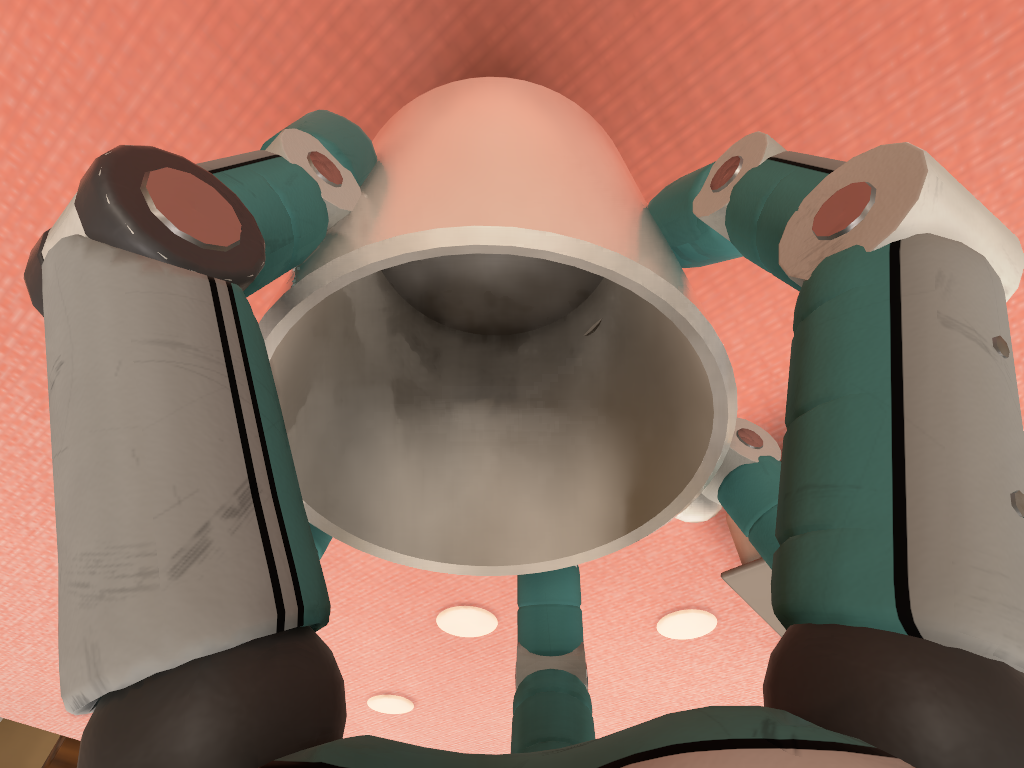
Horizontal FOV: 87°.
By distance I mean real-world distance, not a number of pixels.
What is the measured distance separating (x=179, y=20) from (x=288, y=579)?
23.5cm

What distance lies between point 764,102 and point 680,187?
145mm

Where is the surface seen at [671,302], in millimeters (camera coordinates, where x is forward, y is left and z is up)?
(78, -23, 12)

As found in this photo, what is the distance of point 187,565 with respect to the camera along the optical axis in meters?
0.041

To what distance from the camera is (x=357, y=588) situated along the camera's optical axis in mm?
430

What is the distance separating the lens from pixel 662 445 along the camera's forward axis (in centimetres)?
12.1

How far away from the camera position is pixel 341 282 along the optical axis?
0.249 feet

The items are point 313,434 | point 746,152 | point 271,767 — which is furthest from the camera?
point 313,434

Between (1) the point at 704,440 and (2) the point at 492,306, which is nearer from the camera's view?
(1) the point at 704,440

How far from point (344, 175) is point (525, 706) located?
120 millimetres

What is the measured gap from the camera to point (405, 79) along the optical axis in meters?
0.207

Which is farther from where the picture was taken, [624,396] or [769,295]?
[769,295]

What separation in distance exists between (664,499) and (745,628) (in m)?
0.425

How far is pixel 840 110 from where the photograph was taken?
21.2cm

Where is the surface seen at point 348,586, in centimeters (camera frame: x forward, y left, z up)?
(42.8, 12.9, -16.0)

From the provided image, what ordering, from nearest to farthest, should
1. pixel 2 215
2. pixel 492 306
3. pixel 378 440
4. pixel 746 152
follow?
pixel 746 152
pixel 378 440
pixel 492 306
pixel 2 215

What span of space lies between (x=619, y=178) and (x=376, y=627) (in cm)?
46.0

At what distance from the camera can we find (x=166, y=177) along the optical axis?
0.188ft

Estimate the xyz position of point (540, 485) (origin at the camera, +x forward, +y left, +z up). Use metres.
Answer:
(0.143, -0.008, -0.027)

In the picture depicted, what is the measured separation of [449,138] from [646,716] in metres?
0.641

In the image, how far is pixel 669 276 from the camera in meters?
0.080

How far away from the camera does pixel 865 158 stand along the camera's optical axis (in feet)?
0.205
